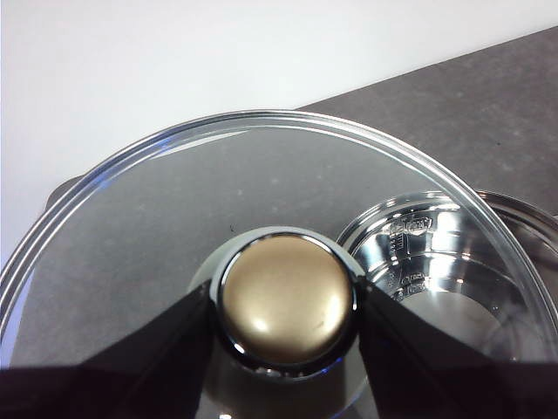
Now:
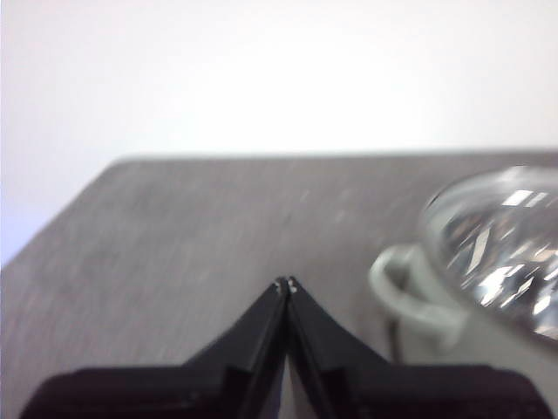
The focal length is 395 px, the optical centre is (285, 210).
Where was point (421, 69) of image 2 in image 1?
[320, 35]
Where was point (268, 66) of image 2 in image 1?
[173, 74]
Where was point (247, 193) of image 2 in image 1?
[194, 210]
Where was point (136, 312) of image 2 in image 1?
hidden
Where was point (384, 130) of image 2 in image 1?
[302, 98]
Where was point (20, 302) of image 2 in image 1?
hidden
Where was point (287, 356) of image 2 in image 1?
on the gripper
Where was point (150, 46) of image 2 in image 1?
[49, 90]
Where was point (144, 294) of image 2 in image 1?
hidden
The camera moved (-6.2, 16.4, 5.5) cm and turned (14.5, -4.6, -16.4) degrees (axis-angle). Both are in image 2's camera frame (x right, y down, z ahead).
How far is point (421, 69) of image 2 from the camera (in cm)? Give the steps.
Same point in image 1: (320, 35)
Lens distortion: small
With the camera's turn undone = (320, 35) rotated by (-14.5, 4.6, 16.4) degrees = (380, 162)
Shift in y = 162 - 69 = 93 px
Pixels from centre = 162 - 210 = -48 px
Depth = (focal length * move down - pixels from centre * move ahead) / shift = (395 * 16.4 - (-48) * 5.5) / 93 = (6478 - (-264)) / 93 = 6742 / 93 = 72.5 cm
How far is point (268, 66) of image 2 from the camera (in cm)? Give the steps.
Same point in image 1: (173, 74)
Lens distortion: small
With the camera's turn undone = (173, 74) rotated by (-14.5, 4.6, 16.4) degrees = (238, 160)
Shift in y = 160 - 66 = 94 px
Pixels from centre = 160 - 210 = -50 px
Depth = (focal length * move down - pixels from centre * move ahead) / shift = (395 * 16.4 - (-50) * 5.5) / 94 = (6478 - (-275)) / 94 = 6753 / 94 = 71.8 cm
